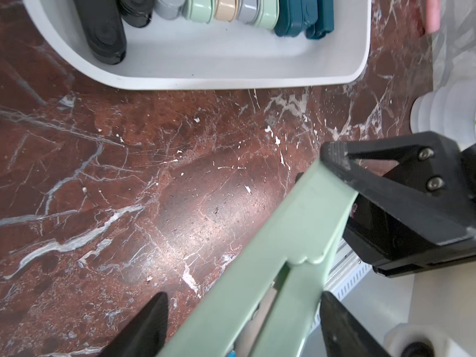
The mint green pliers at column 301, row 225 — how far ahead of the fingertips along the approach axis in cm? 2.0 centimeters.
The storage box at column 205, row 82 — how far ahead of the fingertips along the approach axis in cm? 13.6 centimeters.
Aligning with the mint green pliers at column 301, row 225. Lateral correction? Vertical correction in cm? Right: 2.8 centimeters / up: 2.6 centimeters.
Left of the end effector or right of it, where's the storage box at column 205, row 82? Left.
How far is the storage box at column 205, row 82 from the tool's pointing line, up or down, in the wrist camera image in cm? Up: 8.1 centimeters.
